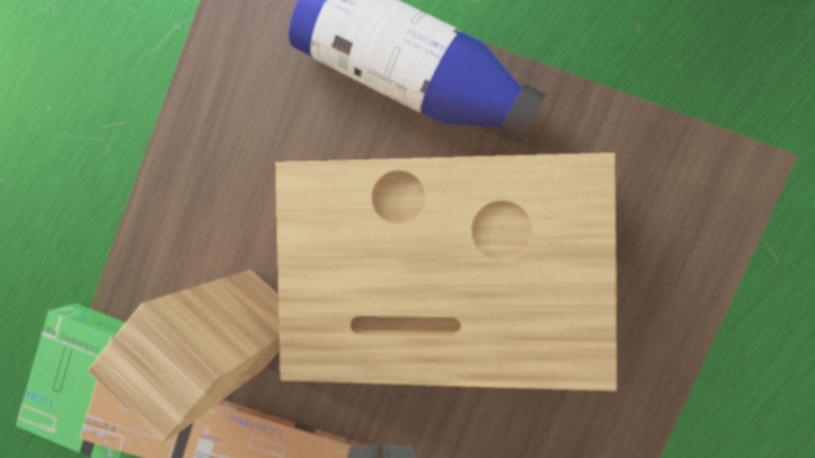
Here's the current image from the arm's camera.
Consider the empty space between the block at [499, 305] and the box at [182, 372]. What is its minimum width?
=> 0.8 cm
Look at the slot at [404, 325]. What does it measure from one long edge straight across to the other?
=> 0.9 cm
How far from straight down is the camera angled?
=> 8°
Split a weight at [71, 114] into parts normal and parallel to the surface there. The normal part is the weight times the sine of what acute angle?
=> 90°
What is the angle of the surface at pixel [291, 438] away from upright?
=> 79°
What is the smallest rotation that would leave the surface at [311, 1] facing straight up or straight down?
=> 1°
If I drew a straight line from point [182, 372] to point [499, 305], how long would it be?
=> 15.2 cm
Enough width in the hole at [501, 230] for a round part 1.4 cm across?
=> yes
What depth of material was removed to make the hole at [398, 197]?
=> 0.7 cm
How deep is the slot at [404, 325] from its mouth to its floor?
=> 1.1 cm
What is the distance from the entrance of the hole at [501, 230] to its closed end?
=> 0.4 cm
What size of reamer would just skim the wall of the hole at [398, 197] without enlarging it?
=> 2.7 cm
